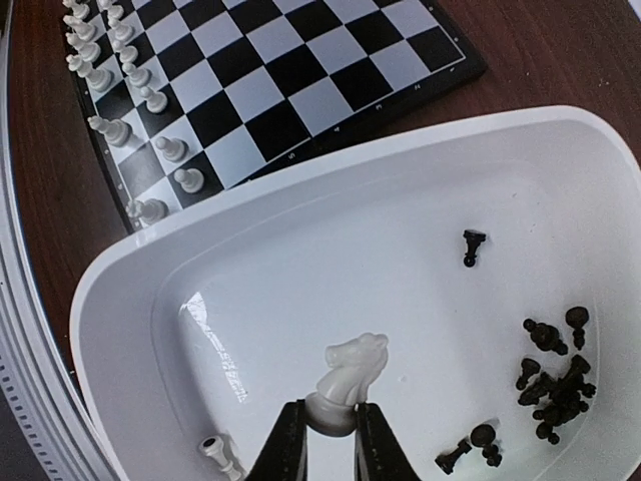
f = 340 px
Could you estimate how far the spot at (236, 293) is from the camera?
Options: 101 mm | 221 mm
221 mm
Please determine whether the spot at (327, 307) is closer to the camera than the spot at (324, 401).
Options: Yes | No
No
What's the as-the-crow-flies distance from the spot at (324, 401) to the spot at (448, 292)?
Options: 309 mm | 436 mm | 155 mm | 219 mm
155 mm
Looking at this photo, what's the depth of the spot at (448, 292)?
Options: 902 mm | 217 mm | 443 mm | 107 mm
217 mm
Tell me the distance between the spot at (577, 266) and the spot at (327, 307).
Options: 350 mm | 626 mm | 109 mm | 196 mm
196 mm
